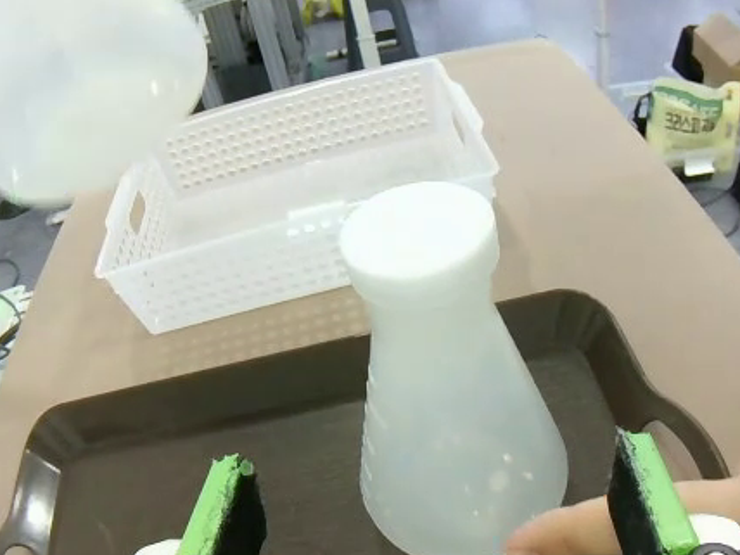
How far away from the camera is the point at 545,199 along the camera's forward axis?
0.485 meters

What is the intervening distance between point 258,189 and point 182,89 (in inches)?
14.87

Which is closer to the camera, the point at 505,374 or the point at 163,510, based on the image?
the point at 505,374

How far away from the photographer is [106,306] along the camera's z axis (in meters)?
0.508

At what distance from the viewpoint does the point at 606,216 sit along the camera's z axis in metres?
0.455

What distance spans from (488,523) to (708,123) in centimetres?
180.4

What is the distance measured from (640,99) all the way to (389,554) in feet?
6.571

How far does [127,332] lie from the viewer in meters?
0.474

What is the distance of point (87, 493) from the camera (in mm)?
360

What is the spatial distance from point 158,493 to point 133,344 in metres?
0.148

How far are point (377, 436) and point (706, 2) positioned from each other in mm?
3869

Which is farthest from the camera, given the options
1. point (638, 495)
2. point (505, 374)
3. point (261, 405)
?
point (261, 405)

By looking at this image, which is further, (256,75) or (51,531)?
(256,75)

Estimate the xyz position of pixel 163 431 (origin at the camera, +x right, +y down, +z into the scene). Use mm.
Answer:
(-135, 97, 383)

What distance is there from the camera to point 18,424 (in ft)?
1.400

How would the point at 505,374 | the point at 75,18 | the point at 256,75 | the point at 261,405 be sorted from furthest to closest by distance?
the point at 256,75, the point at 261,405, the point at 505,374, the point at 75,18

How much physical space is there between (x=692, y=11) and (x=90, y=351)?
11.827ft

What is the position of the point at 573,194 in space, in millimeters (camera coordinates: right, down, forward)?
(162, -68, 483)

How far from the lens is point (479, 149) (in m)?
0.429

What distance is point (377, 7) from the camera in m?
2.715

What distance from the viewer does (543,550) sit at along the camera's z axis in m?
0.175

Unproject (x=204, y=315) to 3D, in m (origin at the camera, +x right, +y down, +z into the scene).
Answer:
(-0.123, 0.027, 0.458)
